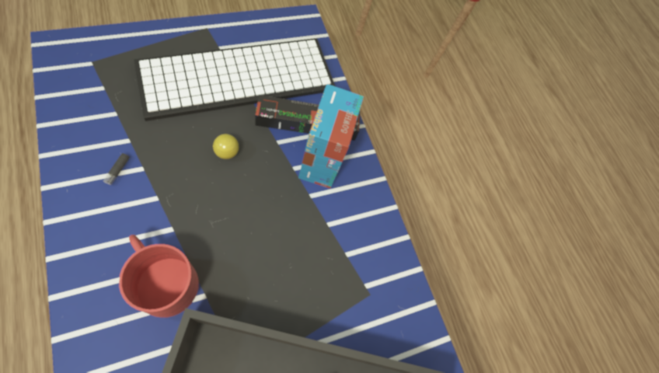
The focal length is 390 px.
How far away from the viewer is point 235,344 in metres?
0.567

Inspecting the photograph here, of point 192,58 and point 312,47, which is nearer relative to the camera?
point 192,58

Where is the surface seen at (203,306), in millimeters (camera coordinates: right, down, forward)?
(-190, 180, 583)

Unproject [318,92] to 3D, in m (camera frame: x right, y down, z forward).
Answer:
(-0.022, -0.186, 0.766)

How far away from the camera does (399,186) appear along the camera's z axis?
156.8cm

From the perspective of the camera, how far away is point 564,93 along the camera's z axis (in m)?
1.942

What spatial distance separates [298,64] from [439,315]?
1.756 ft

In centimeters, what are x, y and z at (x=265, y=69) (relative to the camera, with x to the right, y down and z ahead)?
(-12.5, -22.7, 75.4)

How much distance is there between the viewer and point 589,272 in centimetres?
156.3

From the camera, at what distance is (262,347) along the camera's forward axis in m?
0.572

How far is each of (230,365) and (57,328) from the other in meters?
0.243

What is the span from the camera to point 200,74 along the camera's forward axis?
0.724m

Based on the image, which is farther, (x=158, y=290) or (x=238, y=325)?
(x=158, y=290)

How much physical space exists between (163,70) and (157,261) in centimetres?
35.5

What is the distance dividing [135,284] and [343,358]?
0.325 metres

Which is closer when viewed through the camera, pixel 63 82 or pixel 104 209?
pixel 104 209

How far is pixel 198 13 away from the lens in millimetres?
1741

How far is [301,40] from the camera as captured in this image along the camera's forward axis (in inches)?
31.58

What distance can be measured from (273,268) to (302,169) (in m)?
0.170

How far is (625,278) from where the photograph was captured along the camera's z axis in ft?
5.185

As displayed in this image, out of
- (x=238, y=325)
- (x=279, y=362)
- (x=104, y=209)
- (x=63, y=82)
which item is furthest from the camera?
(x=63, y=82)

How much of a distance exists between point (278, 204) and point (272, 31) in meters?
0.390

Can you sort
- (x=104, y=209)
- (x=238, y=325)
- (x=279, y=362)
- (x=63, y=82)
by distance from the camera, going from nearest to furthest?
1. (x=238, y=325)
2. (x=279, y=362)
3. (x=104, y=209)
4. (x=63, y=82)
